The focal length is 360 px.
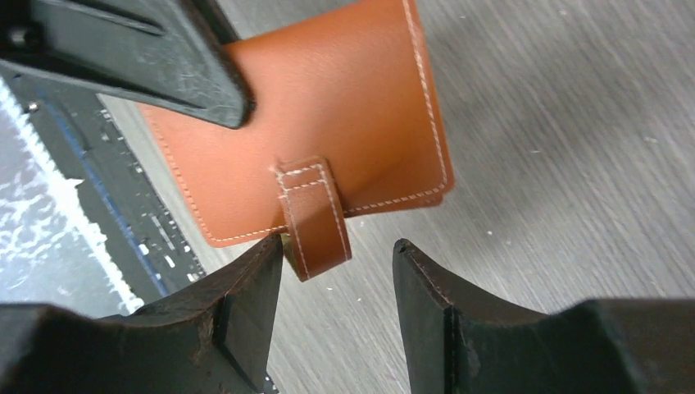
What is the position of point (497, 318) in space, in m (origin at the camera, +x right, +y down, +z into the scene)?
(0.028, 0.021, 0.065)

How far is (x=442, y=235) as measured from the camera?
217 millimetres

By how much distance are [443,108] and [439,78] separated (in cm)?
1.7

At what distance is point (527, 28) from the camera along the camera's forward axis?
17.3cm

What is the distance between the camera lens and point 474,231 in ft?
0.683

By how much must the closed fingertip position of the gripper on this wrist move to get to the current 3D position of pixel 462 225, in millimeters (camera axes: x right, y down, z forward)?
(74, -4, 61)

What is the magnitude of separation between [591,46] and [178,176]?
0.194m

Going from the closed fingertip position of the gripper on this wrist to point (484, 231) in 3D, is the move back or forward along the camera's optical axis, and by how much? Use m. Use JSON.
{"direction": "forward", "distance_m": 0.057}

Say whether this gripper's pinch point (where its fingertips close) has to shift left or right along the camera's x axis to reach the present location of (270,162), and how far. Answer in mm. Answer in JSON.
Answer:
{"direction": "left", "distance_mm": 23}

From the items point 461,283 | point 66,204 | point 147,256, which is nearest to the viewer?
point 461,283

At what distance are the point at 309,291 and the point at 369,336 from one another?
55mm

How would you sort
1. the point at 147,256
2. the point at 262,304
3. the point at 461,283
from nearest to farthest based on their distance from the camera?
the point at 461,283 → the point at 262,304 → the point at 147,256

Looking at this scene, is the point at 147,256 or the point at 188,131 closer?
the point at 188,131

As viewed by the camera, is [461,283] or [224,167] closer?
[461,283]

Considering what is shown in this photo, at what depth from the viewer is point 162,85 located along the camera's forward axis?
118mm

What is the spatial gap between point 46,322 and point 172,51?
0.102 meters

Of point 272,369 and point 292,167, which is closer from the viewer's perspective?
point 292,167

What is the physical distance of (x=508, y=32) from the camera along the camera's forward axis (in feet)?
0.580

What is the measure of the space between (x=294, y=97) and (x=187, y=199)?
0.062 meters

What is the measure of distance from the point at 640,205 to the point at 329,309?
0.651 ft

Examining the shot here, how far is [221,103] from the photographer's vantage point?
0.118 meters

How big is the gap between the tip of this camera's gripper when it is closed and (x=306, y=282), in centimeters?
12.9

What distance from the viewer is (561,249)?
0.629 feet

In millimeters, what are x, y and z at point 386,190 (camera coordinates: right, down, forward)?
(15, -4, 127)

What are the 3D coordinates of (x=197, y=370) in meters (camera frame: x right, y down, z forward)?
(-0.026, 0.031, 0.064)

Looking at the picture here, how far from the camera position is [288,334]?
0.290m

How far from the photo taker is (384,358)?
25.7cm
